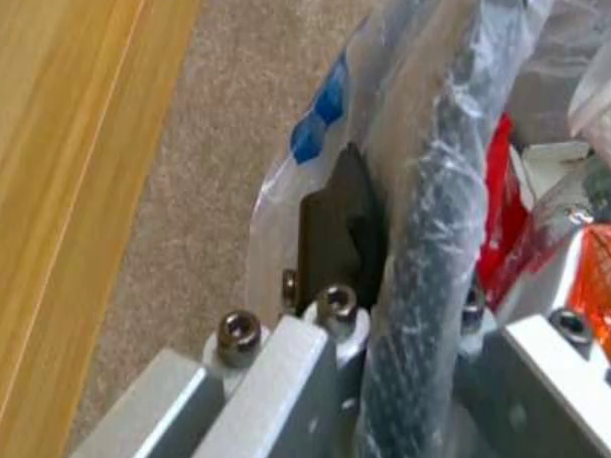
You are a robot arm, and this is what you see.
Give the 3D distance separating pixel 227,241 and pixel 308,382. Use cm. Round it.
My estimate is 34 centimetres.
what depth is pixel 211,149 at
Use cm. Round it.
Maybe 45 centimetres.
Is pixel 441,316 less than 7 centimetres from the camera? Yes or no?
No.
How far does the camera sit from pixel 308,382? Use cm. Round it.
Its depth is about 8 centimetres.
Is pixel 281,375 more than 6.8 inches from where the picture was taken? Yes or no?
No.
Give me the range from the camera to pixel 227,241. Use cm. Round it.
Estimated at 42 centimetres.
